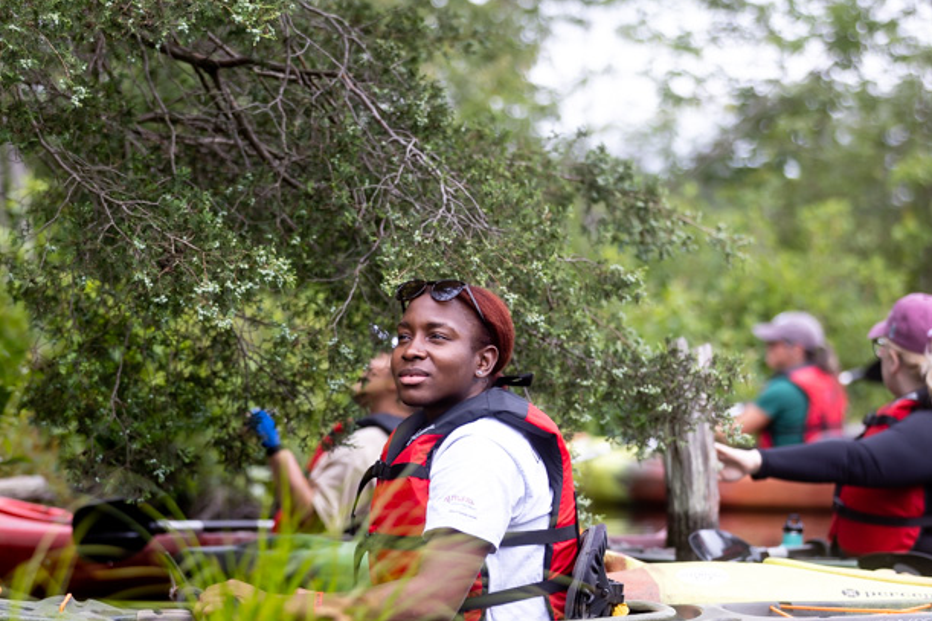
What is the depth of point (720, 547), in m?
11.29
